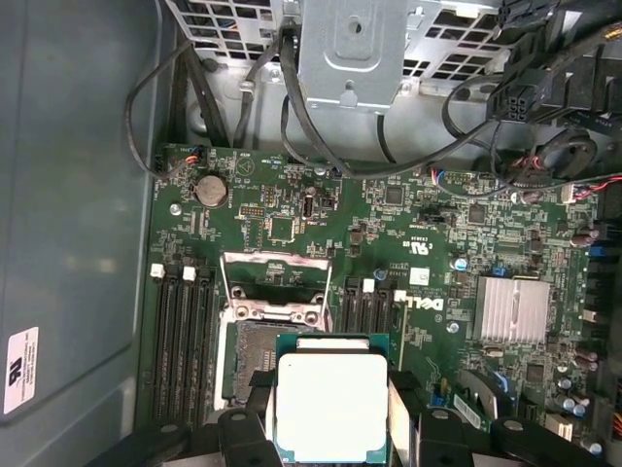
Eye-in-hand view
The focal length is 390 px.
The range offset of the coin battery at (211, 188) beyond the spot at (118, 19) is 54 mm.
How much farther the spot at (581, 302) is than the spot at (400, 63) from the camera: 87 mm.
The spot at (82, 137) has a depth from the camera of 180 mm.
